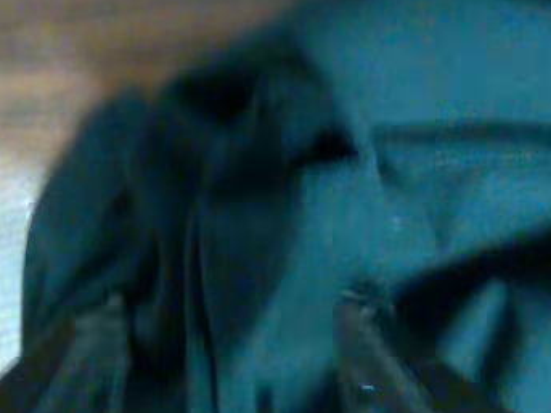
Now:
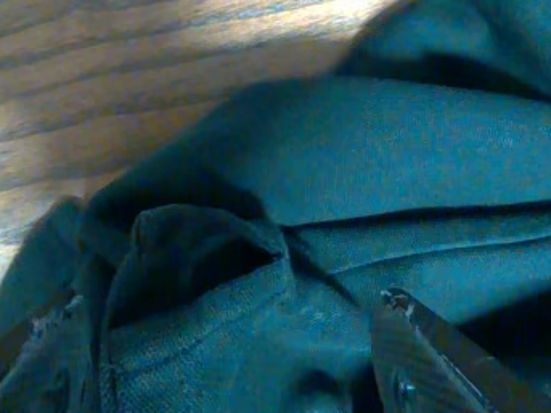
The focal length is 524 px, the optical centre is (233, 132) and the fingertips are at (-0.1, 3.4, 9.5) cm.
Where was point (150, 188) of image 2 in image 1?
[238, 73]
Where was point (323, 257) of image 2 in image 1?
[393, 158]
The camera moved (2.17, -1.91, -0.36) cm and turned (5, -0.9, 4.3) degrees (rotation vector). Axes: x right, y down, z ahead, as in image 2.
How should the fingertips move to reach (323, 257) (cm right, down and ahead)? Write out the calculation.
Same point in image 1: (393, 158)
Lens distortion: small
Without the rotation = (393, 158) rotated by (-5, 0.9, -4.3) degrees = (406, 192)
Shift in x = 406 - 323 = 83 px
Pixels from centre = 406 - 233 = 173 px
Depth = (focal length * move right - pixels from centre * move ahead) / shift = (524 * 2.17 - 173 * (-0.36)) / 83 = (1137.08 - (-62.28)) / 83 = 1199.36 / 83 = 14.5 cm
Right of the camera = (x - centre x) * depth / focal length = (323 - 233) * 14.5 / 524 = 2.5 cm
Down from the camera = (y - centre y) * depth / focal length = (257 - 132) * 14.5 / 524 = 3.5 cm
From the fingertips = (right, down, depth) - fingertips = (2.5, 3.5, 14.5) - (-0.1, 3.4, 9.5) = (2.6, 0.1, 5.0) cm
Is that point where the fingertips would close? no
